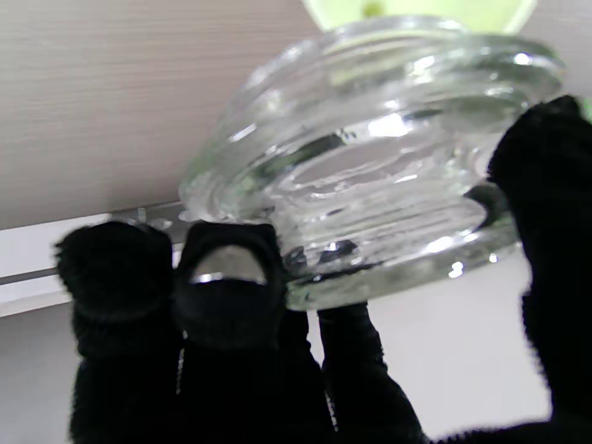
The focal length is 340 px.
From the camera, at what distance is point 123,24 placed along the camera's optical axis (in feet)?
0.658

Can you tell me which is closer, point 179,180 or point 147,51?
point 147,51

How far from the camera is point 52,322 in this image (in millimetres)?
358

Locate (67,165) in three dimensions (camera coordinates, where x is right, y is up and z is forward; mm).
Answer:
(-220, 54, 308)

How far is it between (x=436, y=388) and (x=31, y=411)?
0.423 meters

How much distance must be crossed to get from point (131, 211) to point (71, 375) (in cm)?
19.9

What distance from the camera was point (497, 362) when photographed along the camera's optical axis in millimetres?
414

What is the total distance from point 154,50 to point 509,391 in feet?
1.618

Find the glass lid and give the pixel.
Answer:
[364, 167]

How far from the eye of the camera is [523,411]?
0.390 meters

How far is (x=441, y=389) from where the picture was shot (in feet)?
1.274

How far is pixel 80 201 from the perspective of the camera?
0.373 metres

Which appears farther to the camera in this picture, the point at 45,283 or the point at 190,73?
the point at 45,283

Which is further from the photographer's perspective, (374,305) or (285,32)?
(374,305)

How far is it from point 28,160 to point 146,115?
120 millimetres

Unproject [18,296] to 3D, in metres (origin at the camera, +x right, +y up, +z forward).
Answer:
(-0.309, -0.084, 0.353)

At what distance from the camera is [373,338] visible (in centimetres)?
12.3

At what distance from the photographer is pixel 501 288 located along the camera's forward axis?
46.7 centimetres
